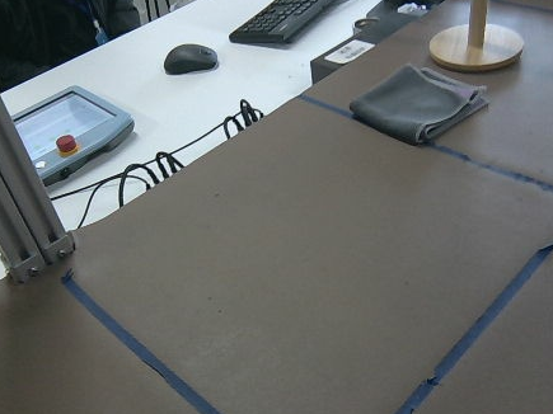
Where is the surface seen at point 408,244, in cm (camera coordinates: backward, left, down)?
(-56.0, -12.5, 3.6)

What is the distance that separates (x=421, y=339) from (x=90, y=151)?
638mm

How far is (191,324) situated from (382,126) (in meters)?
0.344

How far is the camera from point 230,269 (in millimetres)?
567

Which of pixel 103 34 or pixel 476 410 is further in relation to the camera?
pixel 103 34

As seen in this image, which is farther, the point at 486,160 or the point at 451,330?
the point at 486,160

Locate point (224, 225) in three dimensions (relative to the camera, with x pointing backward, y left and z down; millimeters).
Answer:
(-619, 55, 19)

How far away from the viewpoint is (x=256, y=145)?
732mm

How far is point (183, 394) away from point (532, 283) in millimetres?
305

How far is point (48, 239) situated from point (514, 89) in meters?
0.581

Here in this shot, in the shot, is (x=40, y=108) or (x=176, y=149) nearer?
(x=176, y=149)

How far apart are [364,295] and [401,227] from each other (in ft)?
0.316

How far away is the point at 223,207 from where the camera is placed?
0.645m

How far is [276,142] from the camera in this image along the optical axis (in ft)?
2.397

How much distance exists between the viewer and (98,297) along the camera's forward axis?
22.14 inches

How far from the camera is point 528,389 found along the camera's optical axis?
425 millimetres

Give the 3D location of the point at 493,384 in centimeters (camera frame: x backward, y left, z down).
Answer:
(-43.2, -16.1, 13.1)

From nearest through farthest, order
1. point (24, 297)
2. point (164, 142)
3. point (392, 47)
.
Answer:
point (24, 297) → point (392, 47) → point (164, 142)

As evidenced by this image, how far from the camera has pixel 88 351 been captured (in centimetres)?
51.2

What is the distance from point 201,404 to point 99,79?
2.904 ft

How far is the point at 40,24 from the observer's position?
1557 mm

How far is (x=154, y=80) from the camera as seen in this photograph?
3.755ft

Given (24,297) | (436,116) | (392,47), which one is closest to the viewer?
(24,297)
